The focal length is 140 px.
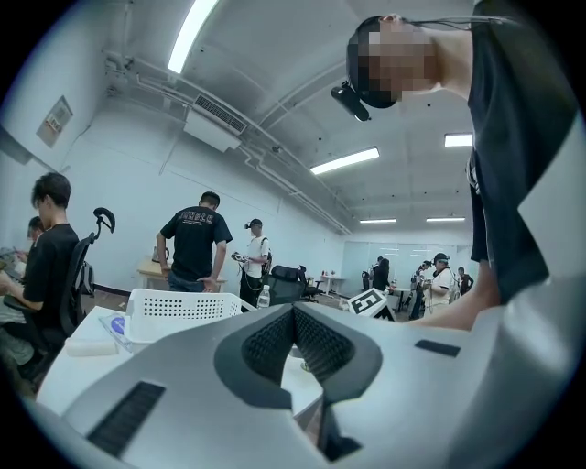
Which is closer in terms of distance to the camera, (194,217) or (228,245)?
(194,217)

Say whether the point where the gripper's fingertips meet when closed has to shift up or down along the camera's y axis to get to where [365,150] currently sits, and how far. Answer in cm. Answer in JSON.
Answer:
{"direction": "up", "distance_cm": 132.6}

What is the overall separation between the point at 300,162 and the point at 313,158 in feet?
3.33

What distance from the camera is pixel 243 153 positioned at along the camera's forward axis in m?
2.83

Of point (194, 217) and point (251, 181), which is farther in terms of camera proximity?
point (251, 181)

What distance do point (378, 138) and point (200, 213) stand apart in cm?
334.3

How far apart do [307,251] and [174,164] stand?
411.1cm

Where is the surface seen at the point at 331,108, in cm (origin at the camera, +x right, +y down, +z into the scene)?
(67.7, -222.0, 186.6)

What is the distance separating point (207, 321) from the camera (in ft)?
1.39

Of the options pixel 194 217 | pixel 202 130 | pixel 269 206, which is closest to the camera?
pixel 194 217

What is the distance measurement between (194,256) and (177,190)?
1767 millimetres

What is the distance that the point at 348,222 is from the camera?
6122 mm

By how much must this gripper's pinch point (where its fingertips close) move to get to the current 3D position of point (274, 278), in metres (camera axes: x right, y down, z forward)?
(-0.247, 0.499, 1.585)

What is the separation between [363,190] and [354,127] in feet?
8.19

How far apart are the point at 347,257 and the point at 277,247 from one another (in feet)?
11.83

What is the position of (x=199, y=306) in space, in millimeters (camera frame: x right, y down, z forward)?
(-338, 256, 410)

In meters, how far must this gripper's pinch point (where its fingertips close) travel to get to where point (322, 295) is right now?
5.25

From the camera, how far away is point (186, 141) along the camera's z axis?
1.92 m

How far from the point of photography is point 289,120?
7.381ft

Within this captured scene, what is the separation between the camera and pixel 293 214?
4047 millimetres

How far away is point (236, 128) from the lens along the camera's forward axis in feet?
5.87

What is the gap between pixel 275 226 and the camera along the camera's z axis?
356.5 cm

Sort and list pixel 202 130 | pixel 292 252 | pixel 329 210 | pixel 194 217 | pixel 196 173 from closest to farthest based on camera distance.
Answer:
pixel 194 217 < pixel 202 130 < pixel 196 173 < pixel 292 252 < pixel 329 210

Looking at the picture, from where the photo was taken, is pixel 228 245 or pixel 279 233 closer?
pixel 228 245

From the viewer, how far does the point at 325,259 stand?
5.37 metres

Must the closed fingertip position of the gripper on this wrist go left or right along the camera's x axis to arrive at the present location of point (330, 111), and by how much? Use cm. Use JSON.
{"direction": "right", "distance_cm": 64.8}

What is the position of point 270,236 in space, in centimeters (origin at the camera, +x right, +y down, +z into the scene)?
(-57.1, 3.7, 345.7)
